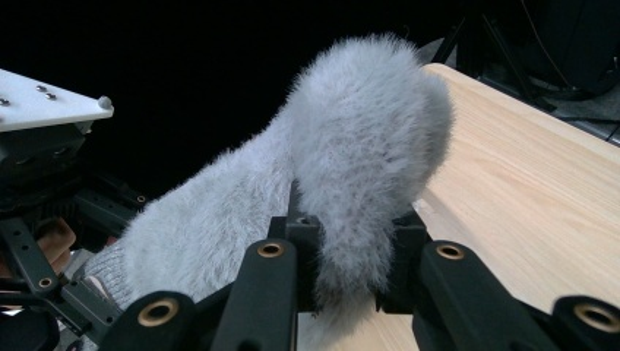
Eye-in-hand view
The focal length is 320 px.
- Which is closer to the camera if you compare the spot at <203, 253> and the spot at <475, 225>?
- The spot at <203, 253>
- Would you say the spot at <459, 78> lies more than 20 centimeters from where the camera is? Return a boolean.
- True
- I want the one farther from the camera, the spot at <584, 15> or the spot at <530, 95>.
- The spot at <530, 95>
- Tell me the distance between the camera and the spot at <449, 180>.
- Approx. 39.2 centimeters
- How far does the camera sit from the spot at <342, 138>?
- Approx. 8.7 centimeters
